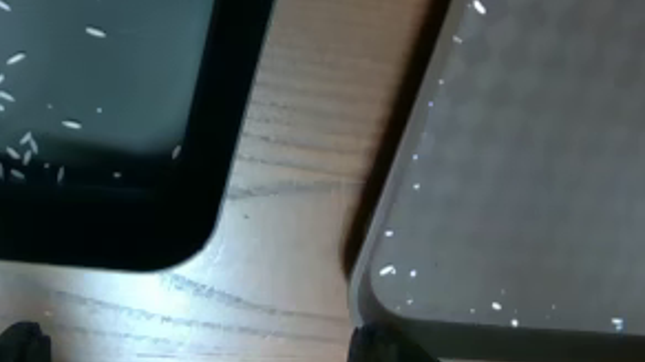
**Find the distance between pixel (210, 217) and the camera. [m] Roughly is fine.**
0.26 m

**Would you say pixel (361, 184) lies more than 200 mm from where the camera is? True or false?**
true

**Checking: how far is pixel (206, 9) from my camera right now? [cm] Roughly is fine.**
25 cm

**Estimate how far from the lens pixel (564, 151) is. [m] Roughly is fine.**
0.34 m

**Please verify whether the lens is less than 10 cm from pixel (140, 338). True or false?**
false

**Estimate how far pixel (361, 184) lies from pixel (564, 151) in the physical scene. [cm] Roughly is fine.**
9 cm

